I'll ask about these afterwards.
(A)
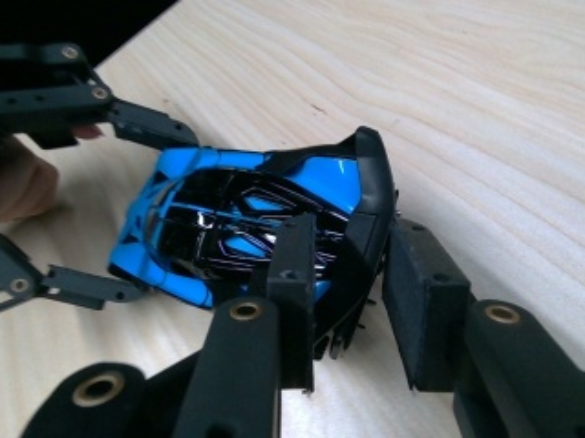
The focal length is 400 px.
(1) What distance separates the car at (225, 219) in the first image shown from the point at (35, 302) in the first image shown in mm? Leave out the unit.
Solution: 151
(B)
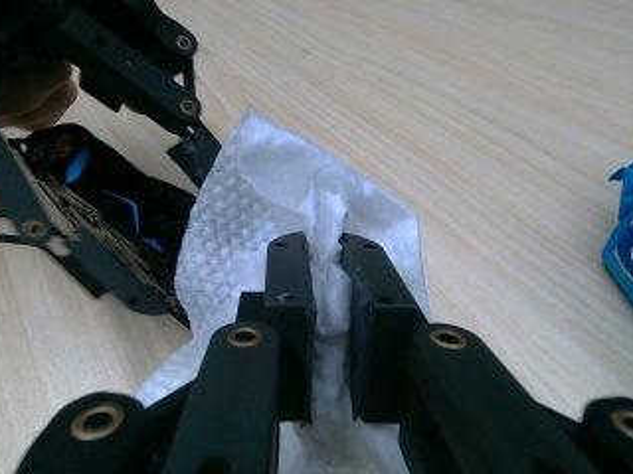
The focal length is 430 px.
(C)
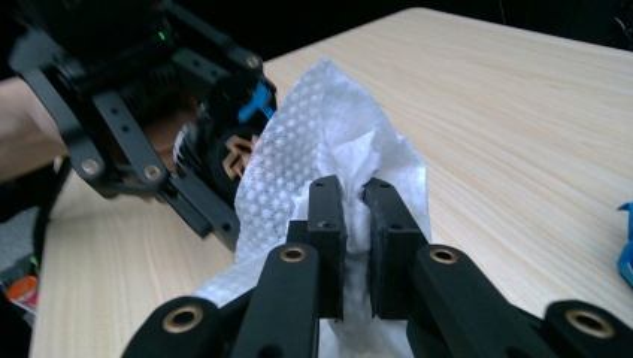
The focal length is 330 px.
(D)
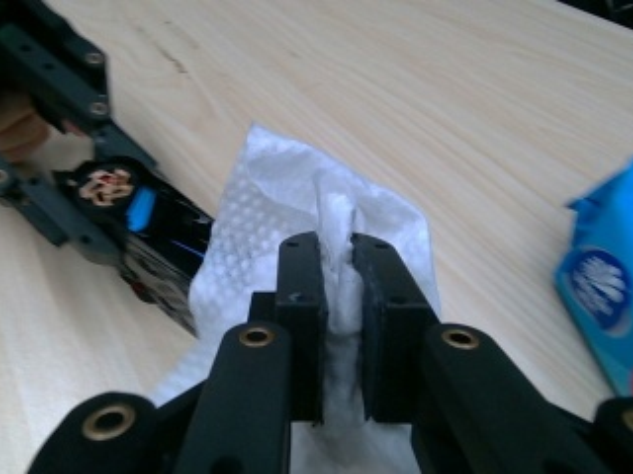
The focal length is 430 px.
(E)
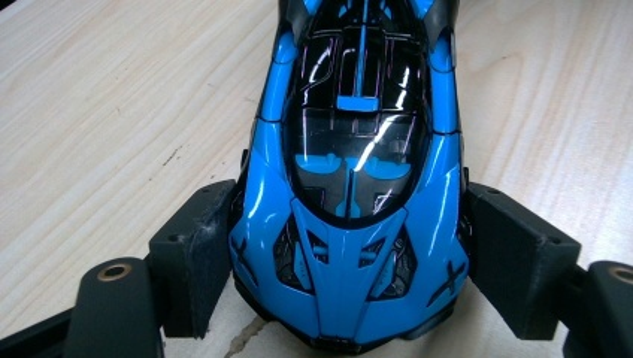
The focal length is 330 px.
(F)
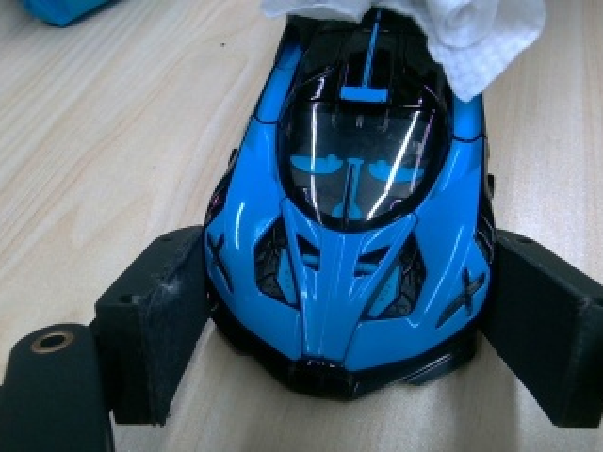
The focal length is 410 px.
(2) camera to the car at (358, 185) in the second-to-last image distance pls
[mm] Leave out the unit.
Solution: 78
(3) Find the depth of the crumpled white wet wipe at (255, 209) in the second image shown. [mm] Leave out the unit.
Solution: 119
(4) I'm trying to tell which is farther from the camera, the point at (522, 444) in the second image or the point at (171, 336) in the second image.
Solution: point at (171, 336) in the second image
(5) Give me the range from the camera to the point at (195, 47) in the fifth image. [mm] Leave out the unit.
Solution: 189
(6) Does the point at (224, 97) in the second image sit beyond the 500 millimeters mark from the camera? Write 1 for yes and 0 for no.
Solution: 0
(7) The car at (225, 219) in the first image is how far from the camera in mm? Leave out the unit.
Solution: 140
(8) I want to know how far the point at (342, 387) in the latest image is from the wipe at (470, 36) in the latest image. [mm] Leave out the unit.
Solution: 90
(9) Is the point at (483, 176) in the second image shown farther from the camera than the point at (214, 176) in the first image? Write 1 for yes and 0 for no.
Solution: 1
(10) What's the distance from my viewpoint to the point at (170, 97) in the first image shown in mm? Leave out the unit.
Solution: 277
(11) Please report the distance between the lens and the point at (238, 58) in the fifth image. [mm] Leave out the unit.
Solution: 176
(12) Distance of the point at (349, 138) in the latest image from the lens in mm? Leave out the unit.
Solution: 90
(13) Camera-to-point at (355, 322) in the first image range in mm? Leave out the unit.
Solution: 117
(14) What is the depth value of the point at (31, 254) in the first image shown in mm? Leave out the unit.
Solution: 248
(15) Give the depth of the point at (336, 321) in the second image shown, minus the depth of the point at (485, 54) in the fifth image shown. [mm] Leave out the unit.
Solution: -55
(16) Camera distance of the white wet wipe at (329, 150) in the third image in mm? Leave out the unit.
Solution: 113
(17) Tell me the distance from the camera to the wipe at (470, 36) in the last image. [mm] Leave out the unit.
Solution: 102
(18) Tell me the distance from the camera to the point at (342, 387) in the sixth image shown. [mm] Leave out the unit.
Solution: 88
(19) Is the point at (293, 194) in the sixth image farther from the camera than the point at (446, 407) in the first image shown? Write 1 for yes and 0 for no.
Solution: 0
